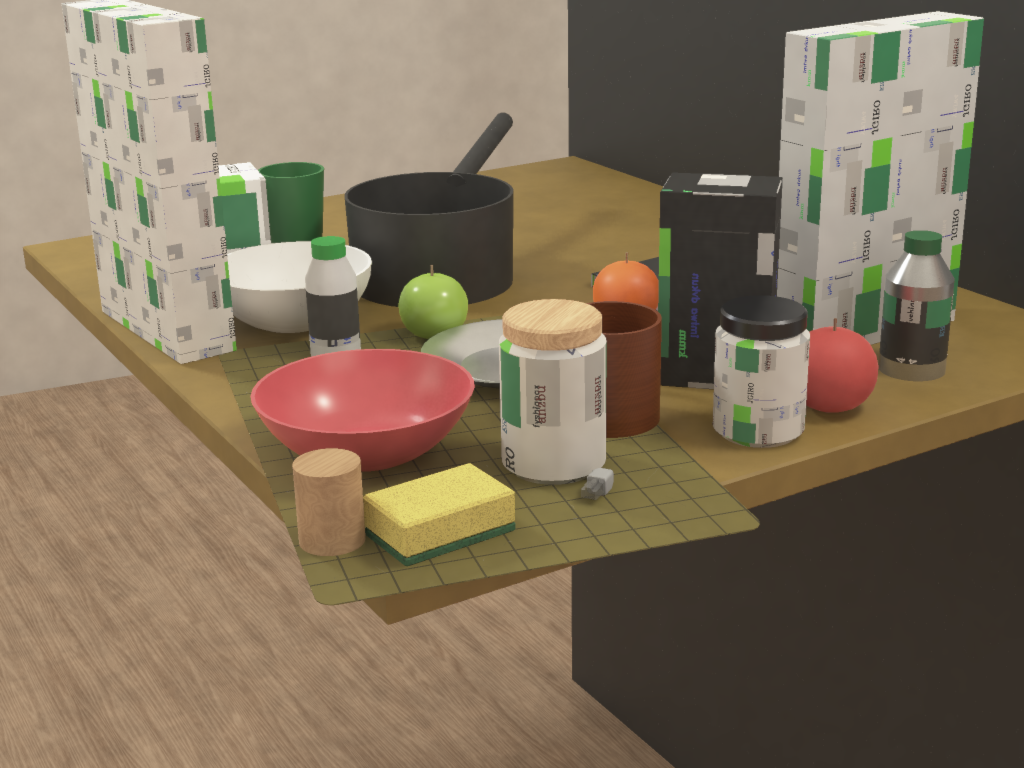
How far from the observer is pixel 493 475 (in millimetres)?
1078

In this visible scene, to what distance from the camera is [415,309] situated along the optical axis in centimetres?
131.7

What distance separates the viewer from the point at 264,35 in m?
3.47

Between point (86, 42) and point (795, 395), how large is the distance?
698 mm

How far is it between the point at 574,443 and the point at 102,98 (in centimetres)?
56.6

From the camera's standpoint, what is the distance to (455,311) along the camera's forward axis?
1322 mm

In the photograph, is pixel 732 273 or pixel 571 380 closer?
pixel 571 380

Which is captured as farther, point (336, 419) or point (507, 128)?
point (507, 128)

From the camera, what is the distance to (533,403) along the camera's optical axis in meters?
1.03

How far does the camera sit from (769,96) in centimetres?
164.1

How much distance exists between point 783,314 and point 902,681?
0.73m

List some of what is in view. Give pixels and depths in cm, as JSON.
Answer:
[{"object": "jar", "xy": [761, 371], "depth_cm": 108.5}, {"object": "plug", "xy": [597, 484], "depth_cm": 103.6}]

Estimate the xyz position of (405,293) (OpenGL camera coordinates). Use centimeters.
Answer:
(-9.7, 8.2, -132.8)

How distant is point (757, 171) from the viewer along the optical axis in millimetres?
1686

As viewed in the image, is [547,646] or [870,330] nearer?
[870,330]

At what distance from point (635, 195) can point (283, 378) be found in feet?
2.56

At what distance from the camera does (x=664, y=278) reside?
1198 millimetres

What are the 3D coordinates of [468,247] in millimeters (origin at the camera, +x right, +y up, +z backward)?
(-42, 132, -1418)
